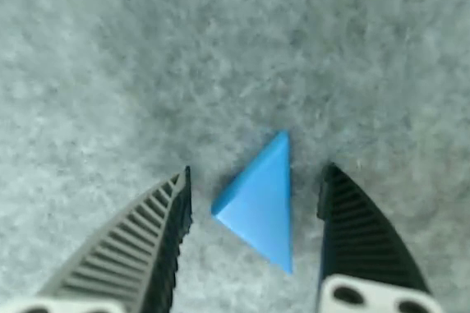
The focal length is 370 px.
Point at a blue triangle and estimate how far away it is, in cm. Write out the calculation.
Location: (260, 201)
Endpoints: (212, 203), (290, 202)
Span in the image = sqrt((290 - 212)^2 + (203 - 202)^2) = 78 px
True span ≈ 2.5 cm
Distance from the camera = focal length * true span / span in the image = 370 * 2.5 / 78 = 11.9 cm
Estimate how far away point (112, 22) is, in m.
0.098
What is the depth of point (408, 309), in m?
0.071
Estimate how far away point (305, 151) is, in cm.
11.6
